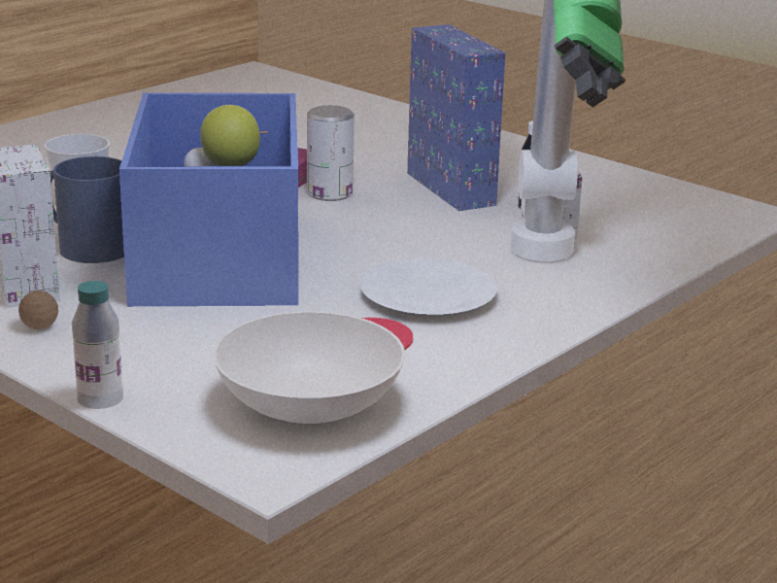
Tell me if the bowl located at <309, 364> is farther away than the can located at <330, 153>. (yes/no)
no

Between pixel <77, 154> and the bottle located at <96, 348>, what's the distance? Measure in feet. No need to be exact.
2 feet

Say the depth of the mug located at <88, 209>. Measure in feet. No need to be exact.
6 feet

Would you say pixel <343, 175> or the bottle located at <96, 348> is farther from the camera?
pixel <343, 175>

